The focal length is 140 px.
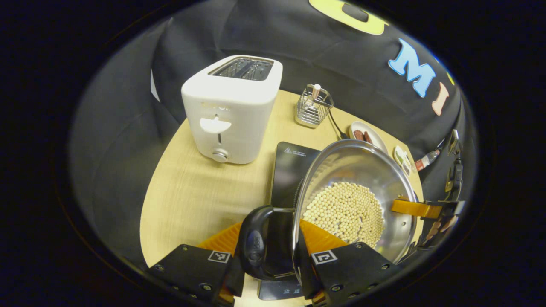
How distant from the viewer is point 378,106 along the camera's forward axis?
0.432 m

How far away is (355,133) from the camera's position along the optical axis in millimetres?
392

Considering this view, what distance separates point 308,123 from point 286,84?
206 millimetres

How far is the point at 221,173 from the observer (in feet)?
0.802

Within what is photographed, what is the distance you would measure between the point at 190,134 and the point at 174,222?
21.9 centimetres

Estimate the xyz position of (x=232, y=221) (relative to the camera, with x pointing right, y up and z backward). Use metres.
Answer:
(-0.067, -0.122, -0.195)

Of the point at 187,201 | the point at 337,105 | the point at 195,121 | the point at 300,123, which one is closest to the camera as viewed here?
the point at 195,121

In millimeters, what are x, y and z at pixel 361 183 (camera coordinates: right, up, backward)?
(174, -60, -220)

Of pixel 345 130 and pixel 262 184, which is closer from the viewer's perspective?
pixel 262 184

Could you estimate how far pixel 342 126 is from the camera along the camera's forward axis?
0.432 m

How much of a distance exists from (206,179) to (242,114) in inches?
6.32

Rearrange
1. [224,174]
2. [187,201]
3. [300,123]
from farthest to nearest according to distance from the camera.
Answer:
[300,123] → [224,174] → [187,201]

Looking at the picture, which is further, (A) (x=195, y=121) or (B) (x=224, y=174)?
(B) (x=224, y=174)

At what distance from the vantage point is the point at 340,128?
418mm

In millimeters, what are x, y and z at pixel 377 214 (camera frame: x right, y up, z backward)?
(214, -135, -193)

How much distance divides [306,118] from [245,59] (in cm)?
23.8

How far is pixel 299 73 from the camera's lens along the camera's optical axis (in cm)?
37.6

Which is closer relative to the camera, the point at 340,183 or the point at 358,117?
the point at 340,183

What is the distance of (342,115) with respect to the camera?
0.475 meters

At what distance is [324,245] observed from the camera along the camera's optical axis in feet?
0.234

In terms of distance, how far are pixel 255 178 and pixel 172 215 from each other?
0.180 m

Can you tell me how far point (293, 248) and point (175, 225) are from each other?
0.209m

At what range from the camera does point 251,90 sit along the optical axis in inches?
5.20
